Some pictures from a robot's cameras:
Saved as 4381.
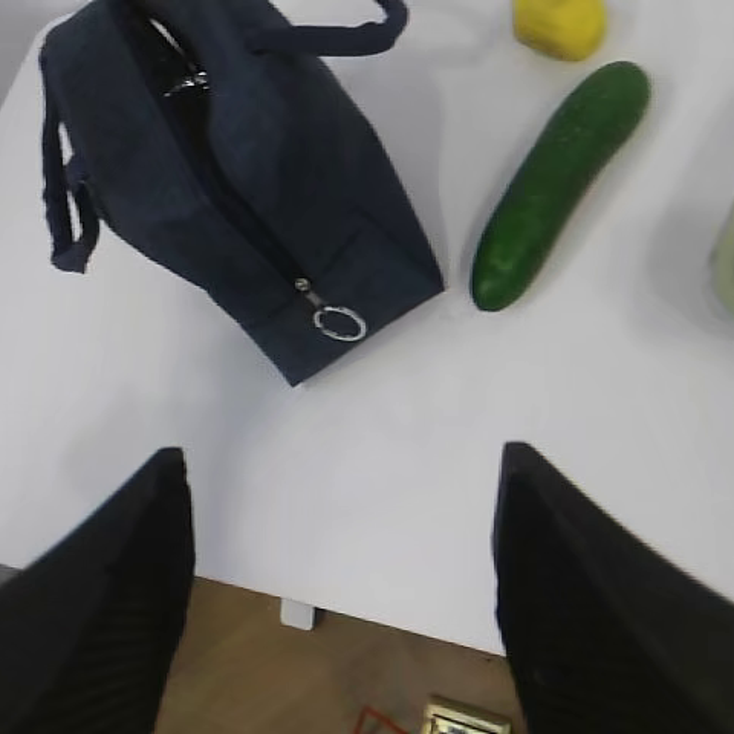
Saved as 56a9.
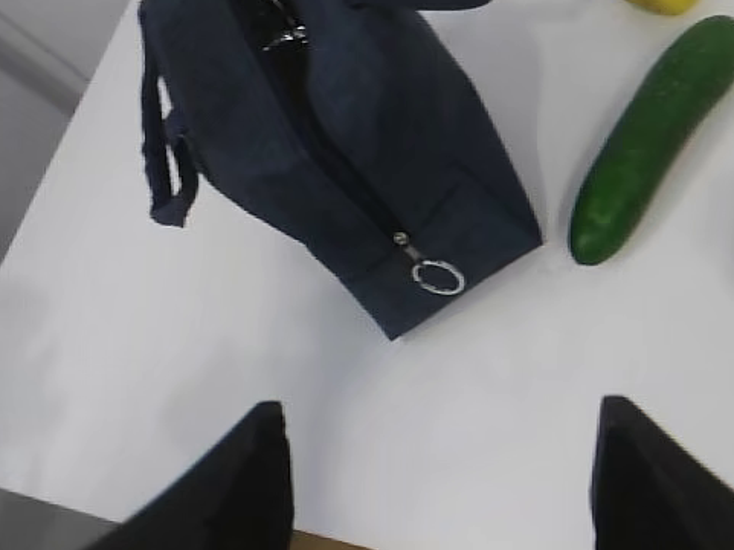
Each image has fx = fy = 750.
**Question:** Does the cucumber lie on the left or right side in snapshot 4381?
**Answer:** Right.

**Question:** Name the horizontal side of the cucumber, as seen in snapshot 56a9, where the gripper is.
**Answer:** Left.

